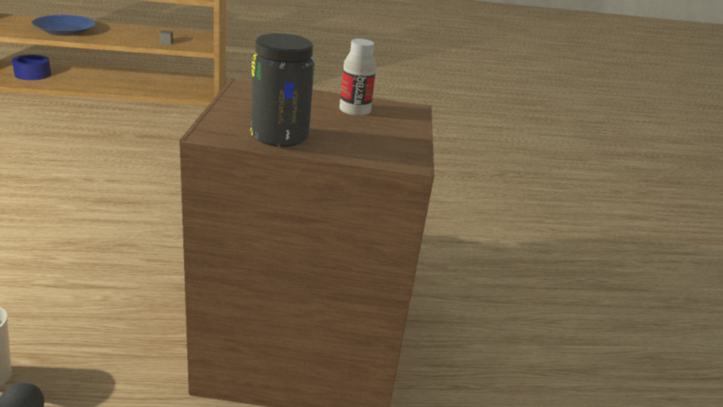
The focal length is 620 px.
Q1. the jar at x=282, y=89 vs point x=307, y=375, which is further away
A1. The more distant is point x=307, y=375.

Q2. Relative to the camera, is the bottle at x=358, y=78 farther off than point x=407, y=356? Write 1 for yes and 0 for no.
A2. 0

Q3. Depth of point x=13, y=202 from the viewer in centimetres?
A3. Roughly 132.4 centimeters from the viewpoint.

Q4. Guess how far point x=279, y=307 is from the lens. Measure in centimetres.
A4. 83.5 centimeters from the camera.

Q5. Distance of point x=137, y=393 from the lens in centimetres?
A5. Its depth is about 92.5 centimeters.

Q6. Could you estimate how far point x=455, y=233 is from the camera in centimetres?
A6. Its depth is about 141.5 centimeters.

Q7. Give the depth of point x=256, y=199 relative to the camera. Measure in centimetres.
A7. Depth: 75.6 centimeters.

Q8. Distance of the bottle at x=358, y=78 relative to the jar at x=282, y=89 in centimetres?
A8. Close to 16.0 centimeters.

